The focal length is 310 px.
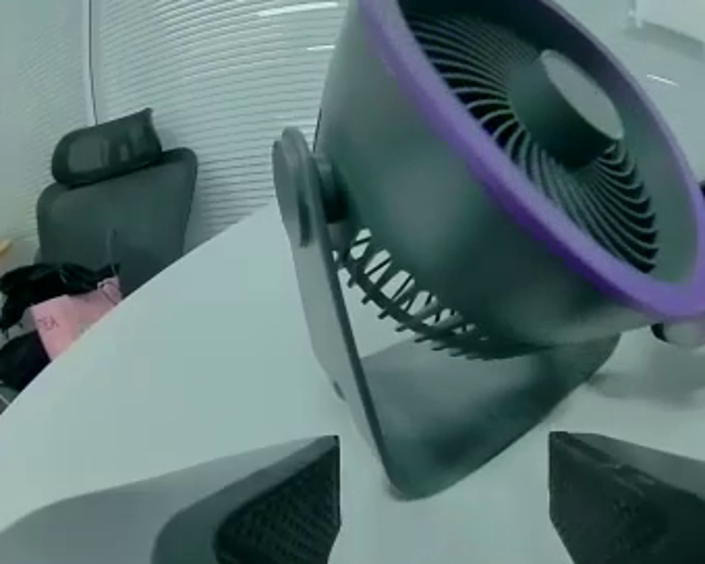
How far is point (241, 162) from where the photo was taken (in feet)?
2.90

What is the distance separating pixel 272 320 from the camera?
9.80 inches

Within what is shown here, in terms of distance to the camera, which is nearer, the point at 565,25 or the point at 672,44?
the point at 565,25

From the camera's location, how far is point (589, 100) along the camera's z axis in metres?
0.07

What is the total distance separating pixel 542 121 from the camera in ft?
0.25

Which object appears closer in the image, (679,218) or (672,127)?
(679,218)

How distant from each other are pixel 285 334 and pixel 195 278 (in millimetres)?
176

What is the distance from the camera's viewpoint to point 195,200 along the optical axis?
3.121ft

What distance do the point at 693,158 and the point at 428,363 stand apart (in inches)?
49.09

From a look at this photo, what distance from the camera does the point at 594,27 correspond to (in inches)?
21.71

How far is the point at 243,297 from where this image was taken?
0.960 feet

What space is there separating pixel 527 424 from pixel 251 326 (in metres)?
0.20

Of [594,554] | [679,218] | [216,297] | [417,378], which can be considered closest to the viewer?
[594,554]

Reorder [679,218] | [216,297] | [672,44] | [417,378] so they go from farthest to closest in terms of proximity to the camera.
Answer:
[672,44], [216,297], [417,378], [679,218]

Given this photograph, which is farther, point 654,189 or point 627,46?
point 627,46

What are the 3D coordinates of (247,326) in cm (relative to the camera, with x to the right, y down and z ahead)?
(-8.0, 3.3, 24.6)

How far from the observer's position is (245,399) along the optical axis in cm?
17.7

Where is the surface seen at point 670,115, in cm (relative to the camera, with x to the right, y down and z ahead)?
(93.8, -55.7, 58.3)

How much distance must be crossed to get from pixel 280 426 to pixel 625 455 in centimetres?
15.0

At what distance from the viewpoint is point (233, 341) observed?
0.758ft

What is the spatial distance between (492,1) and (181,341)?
28.1 centimetres

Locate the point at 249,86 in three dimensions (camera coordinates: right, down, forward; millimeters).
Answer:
(-296, -512, 790)

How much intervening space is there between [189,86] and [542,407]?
1.07 m
